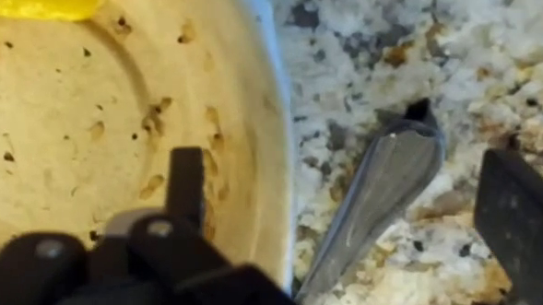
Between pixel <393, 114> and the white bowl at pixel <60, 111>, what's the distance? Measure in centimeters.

11.3

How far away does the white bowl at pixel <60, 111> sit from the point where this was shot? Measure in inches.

9.1

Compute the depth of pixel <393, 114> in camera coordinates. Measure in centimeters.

21.0

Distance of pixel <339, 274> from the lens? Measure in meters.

0.227

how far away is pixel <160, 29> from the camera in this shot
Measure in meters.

0.216

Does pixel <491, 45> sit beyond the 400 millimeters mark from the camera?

No

